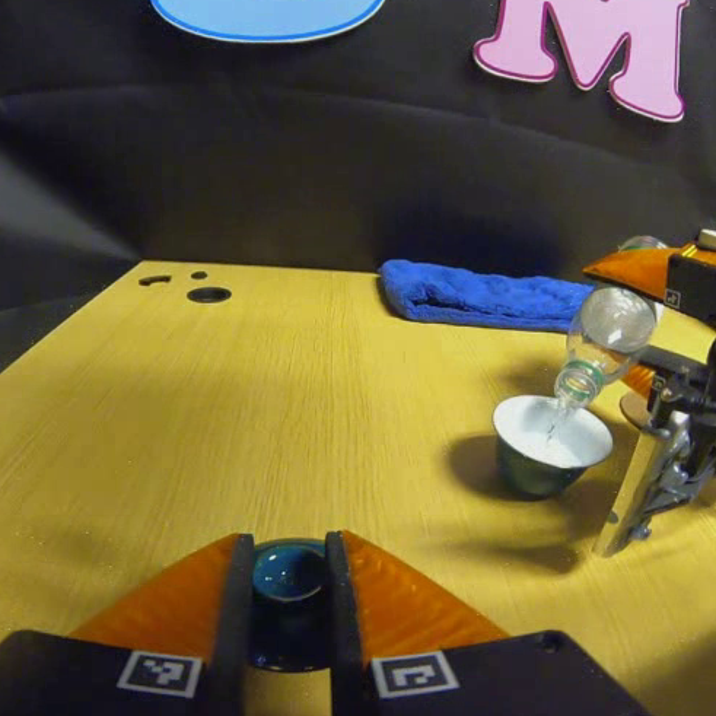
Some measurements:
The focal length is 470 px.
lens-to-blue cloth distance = 555 mm.
